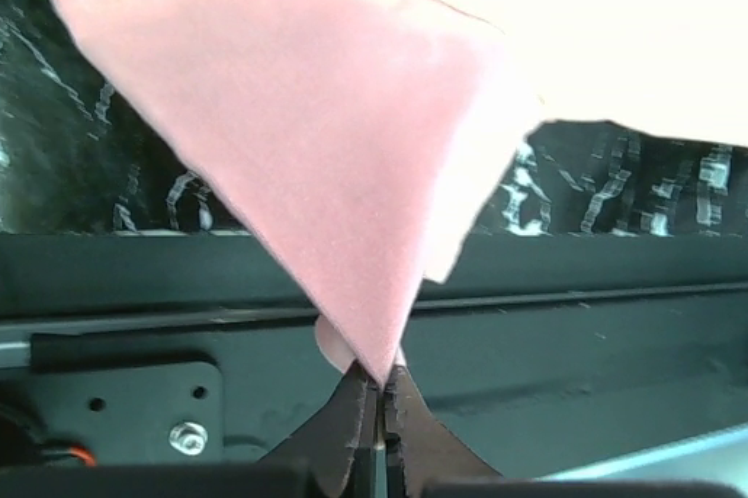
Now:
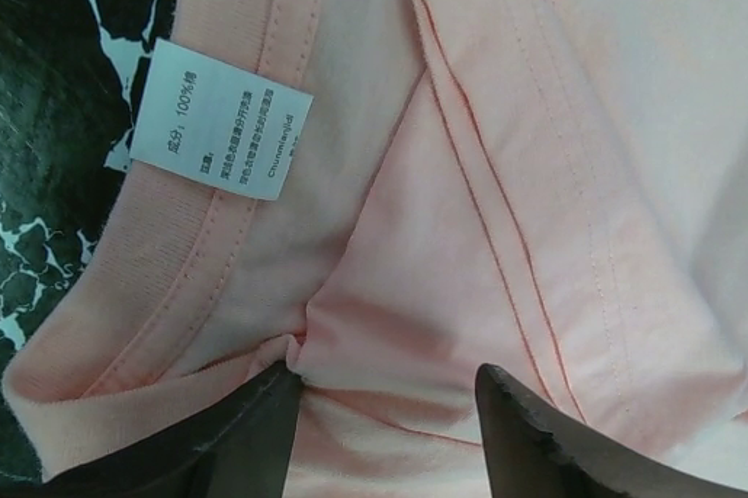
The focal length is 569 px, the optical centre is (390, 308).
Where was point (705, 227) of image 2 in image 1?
out of view
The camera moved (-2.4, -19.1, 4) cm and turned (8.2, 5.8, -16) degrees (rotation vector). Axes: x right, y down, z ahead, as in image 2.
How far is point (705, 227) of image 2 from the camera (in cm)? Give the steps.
Match in image 1: out of view, so can't triangulate
Depth: about 20.5 cm
